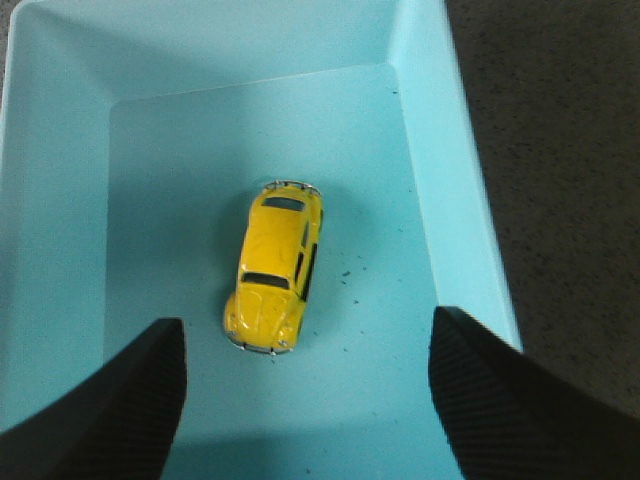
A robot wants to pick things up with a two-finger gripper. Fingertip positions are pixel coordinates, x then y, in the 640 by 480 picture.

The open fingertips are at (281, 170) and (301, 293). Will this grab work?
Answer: No

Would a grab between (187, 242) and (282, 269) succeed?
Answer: No

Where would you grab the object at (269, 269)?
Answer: [[232, 256], [330, 280]]

